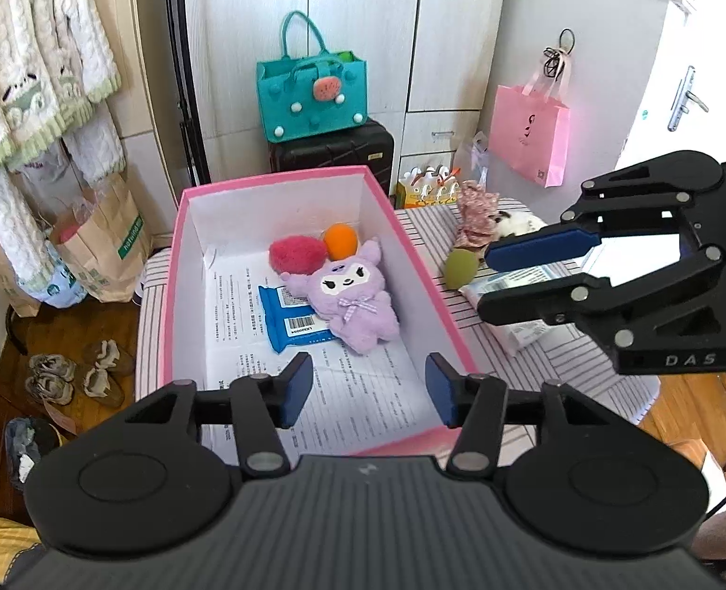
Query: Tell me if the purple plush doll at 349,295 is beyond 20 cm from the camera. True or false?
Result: True.
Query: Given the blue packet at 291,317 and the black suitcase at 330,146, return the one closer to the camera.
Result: The blue packet.
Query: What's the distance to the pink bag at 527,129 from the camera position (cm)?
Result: ~92.2 cm.
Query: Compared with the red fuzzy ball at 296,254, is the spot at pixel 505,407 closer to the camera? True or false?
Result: True.
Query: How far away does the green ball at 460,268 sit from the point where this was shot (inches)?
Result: ~15.5 in.
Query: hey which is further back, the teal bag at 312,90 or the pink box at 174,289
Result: The teal bag.
